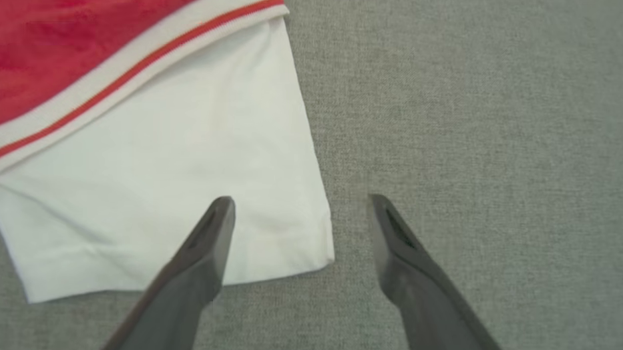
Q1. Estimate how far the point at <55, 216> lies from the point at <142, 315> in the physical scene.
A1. 8.0 cm.

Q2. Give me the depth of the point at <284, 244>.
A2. 13.0 cm.

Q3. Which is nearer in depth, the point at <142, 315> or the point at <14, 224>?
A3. The point at <142, 315>.

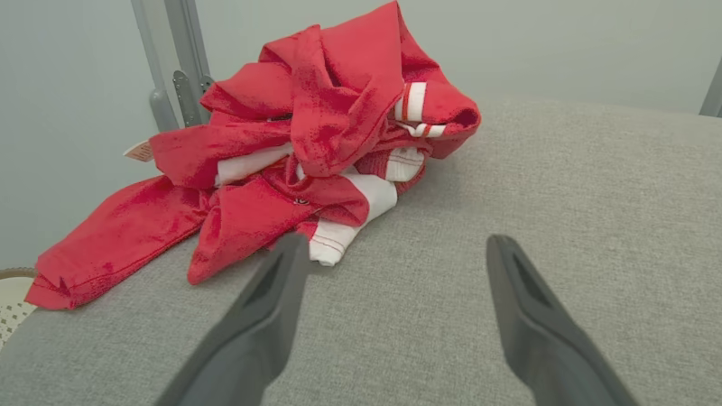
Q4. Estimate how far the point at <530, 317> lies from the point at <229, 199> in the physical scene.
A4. 21.5 cm.

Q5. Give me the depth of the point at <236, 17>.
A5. 89.9 cm.

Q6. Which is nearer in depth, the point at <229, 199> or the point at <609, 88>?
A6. The point at <229, 199>.

